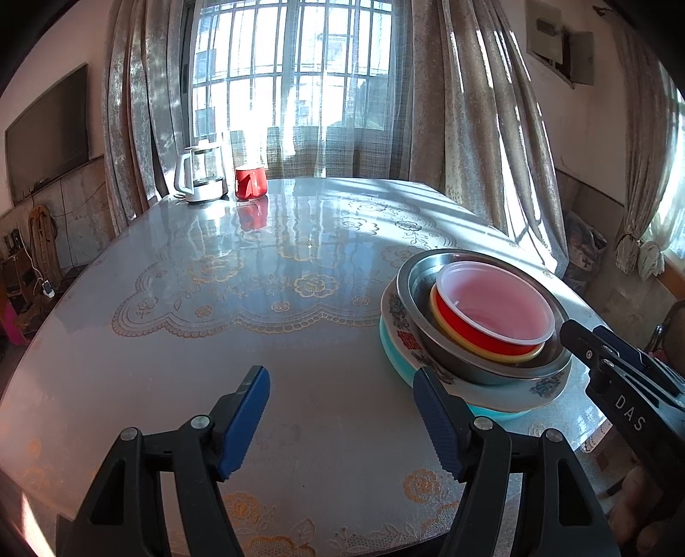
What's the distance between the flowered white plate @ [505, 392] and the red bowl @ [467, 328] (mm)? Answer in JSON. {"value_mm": 61}
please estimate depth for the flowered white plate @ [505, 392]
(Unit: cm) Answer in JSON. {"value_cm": 15.9}
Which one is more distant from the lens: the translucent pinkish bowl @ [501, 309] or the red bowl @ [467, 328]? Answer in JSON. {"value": "translucent pinkish bowl"}
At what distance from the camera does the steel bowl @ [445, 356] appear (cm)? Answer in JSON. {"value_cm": 16.4}
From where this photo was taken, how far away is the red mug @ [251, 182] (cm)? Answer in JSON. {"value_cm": 59.9}
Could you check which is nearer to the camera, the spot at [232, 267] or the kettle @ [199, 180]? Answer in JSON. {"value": "spot at [232, 267]"}
